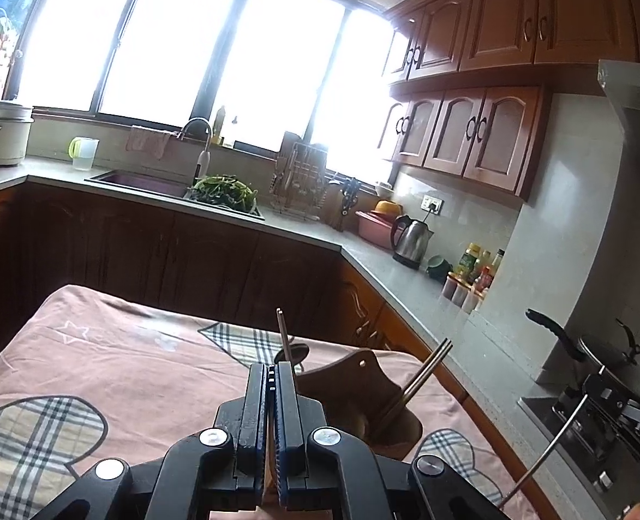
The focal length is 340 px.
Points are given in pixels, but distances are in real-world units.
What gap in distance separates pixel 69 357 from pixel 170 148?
1521 millimetres

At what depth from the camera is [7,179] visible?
841 mm

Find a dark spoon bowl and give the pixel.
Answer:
(297, 352)

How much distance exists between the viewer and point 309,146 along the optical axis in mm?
1699

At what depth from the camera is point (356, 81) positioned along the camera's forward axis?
6.573 ft

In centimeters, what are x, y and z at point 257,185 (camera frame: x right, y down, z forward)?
(-33.6, -41.4, 179.9)

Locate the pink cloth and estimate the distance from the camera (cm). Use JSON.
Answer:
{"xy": [108, 365], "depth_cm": 38.6}

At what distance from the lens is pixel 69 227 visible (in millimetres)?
1103

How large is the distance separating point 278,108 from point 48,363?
192.8cm

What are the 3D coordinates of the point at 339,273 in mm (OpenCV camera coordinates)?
(81, 57, 1436)

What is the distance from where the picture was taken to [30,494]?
0.164m

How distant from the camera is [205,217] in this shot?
4.186ft

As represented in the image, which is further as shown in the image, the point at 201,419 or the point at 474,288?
the point at 474,288

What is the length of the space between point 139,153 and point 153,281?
77.3 cm

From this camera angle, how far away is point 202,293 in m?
1.383

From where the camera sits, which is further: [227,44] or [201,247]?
[227,44]

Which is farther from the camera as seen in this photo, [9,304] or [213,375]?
[9,304]

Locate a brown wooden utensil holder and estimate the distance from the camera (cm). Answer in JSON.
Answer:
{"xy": [354, 393], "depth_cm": 33.7}

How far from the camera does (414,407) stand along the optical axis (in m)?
0.578

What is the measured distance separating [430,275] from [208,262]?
1.022 metres
